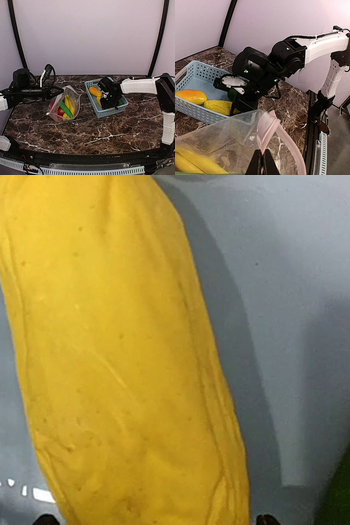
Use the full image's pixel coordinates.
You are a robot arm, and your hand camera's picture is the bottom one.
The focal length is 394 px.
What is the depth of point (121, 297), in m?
0.066
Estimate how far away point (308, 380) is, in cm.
11.2
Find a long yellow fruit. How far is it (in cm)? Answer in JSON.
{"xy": [115, 358], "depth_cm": 6.6}
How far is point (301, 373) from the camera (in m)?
0.112
